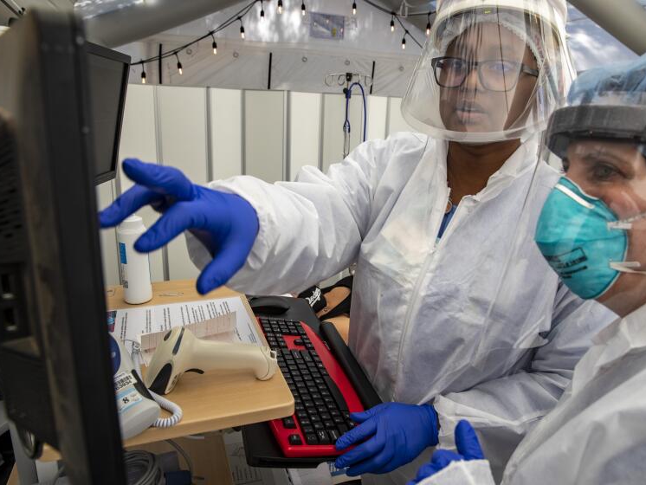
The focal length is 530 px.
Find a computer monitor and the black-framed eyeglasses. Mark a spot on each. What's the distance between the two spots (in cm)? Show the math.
Computer monitor: at (106, 105), depth ≈ 102.6 cm
Black-framed eyeglasses: at (484, 73), depth ≈ 81.2 cm
Gap in the image plane ≈ 67.3 cm
Depth gap = 102.6 - 81.2 = 21.4 cm
Total distance = √(gap in the image plane² + depth gap²) = √(67.3² + 21.4²) = 70.6 cm
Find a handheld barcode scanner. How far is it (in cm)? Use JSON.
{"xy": [203, 359], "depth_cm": 73.8}
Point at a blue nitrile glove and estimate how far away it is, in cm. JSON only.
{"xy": [189, 214], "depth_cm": 59.8}
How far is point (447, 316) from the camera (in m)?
0.813
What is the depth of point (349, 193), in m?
0.920
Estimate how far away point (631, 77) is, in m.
0.582
